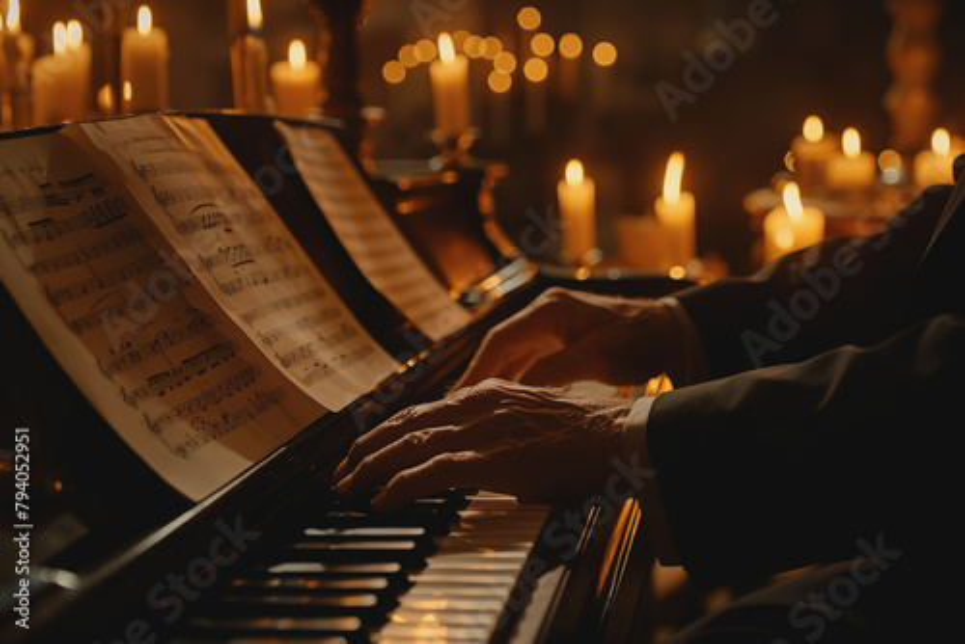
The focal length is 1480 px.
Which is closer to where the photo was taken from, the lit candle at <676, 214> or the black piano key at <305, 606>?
The black piano key
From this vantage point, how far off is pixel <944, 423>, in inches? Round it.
~32 in
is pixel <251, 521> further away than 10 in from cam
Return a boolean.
True
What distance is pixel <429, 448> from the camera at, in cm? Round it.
~85 cm
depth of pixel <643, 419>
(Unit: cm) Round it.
~86 cm
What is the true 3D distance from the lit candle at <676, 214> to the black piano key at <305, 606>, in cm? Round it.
~134 cm
